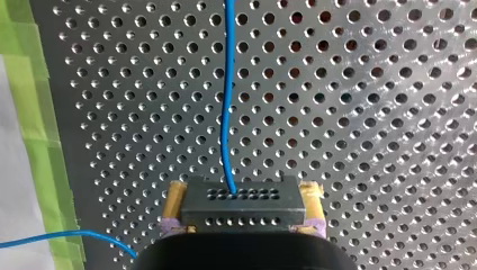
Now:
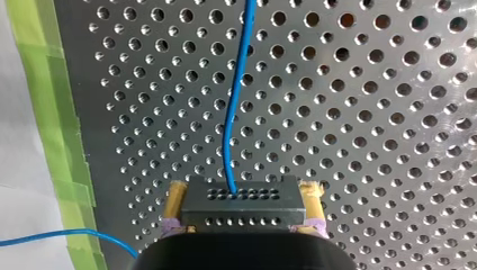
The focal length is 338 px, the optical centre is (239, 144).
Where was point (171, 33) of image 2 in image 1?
[144, 128]
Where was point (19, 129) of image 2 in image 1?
[22, 201]
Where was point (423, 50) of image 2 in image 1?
[323, 138]
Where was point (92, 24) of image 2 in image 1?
[83, 123]
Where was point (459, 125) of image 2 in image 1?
[359, 188]
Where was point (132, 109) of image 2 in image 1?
[115, 183]
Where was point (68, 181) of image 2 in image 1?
[62, 242]
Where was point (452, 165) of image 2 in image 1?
[360, 217]
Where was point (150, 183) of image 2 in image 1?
[131, 240]
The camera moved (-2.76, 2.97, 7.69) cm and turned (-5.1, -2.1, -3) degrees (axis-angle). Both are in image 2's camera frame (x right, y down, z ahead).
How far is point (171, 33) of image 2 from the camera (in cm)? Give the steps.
Same point in image 1: (144, 128)
Lens distortion: small
Without the rotation = (144, 128) rotated by (5.1, 2.1, 3) degrees = (158, 93)
Parallax in y = 93 - 33 = 60 px
Pixels from centre = 93 - 144 = -51 px
Depth = (focal length * move down - pixels from centre * move ahead) / parallax = (338 * 2.97 - (-51) * 7.69) / 60 = (1003.86 - (-392.19)) / 60 = 1396.05 / 60 = 23.3 cm
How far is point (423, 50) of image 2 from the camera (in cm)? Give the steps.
Same point in image 1: (323, 138)
Lens distortion: small
Without the rotation = (323, 138) rotated by (5.1, 2.1, 3) degrees = (338, 112)
Parallax in x = 338 - 423 = -85 px
Pixels from centre = 338 - 239 = 99 px
Depth = (focal length * move right - pixels from centre * move ahead) / parallax = (338 * (-2.76) - 99 * 7.69) / (-85) = (-932.88 - 761.31) / (-85) = -1694.19 / (-85) = 19.9 cm
